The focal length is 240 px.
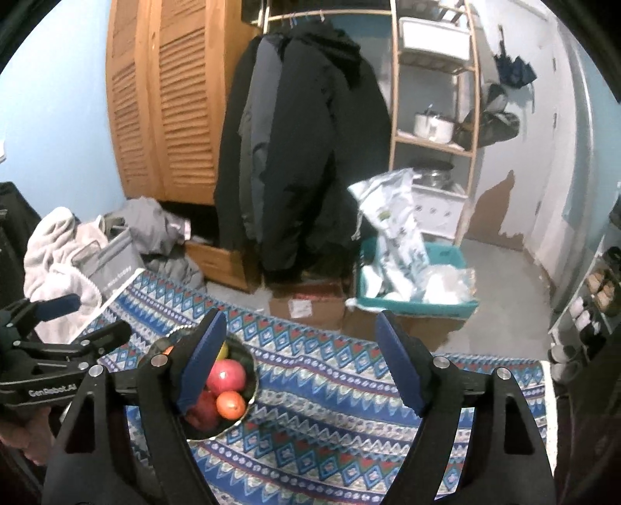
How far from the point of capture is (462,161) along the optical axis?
0.806m

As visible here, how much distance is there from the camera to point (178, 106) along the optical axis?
64.8cm

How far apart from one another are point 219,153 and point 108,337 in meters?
0.658

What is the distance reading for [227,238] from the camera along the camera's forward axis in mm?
755

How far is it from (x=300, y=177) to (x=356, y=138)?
19.2cm

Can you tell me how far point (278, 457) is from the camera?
247mm

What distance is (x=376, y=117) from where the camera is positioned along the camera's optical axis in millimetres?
680

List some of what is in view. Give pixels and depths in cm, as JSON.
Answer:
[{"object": "bowl", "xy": [248, 373], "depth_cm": 36.1}]

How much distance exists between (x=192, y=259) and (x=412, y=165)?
1033 millimetres

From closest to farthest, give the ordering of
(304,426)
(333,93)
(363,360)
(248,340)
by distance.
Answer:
(304,426)
(363,360)
(248,340)
(333,93)

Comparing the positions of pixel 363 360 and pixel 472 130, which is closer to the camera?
pixel 363 360

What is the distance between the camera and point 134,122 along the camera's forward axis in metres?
0.735

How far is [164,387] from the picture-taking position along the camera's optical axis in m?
0.061

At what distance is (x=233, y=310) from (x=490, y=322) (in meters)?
1.128

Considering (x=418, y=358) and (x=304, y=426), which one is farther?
(x=304, y=426)

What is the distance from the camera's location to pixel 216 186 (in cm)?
70.9

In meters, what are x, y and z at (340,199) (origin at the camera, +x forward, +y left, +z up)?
(0.631, -0.108, 0.139)

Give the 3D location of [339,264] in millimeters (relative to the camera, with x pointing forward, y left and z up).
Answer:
(1004, -164, -57)
